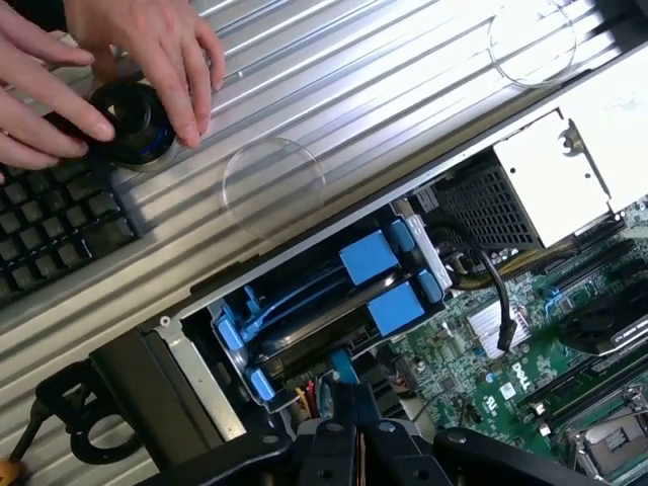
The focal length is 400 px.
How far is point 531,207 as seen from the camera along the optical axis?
0.21 metres

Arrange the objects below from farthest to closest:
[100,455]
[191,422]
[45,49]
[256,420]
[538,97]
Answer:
[538,97] → [100,455] → [45,49] → [256,420] → [191,422]

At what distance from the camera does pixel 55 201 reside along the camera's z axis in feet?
1.05

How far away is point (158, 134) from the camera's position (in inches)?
12.87

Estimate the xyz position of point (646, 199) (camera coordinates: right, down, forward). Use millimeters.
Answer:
(314, -46, 383)

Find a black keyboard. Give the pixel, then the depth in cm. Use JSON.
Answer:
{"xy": [50, 228], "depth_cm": 32.2}

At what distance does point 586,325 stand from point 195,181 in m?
0.37

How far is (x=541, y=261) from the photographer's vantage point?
0.29 m

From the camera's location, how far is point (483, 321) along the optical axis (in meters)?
0.36

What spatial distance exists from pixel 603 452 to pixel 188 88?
50.4 cm

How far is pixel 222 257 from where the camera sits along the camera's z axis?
37.1 cm

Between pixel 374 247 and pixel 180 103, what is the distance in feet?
0.65

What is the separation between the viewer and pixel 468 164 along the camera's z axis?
23.9 centimetres

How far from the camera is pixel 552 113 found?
8.45 inches

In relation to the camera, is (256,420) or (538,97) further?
(538,97)

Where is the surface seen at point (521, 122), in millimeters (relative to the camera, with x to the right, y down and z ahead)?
(106, -67, 210)

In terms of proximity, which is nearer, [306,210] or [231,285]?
[231,285]

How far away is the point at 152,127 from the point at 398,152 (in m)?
0.22
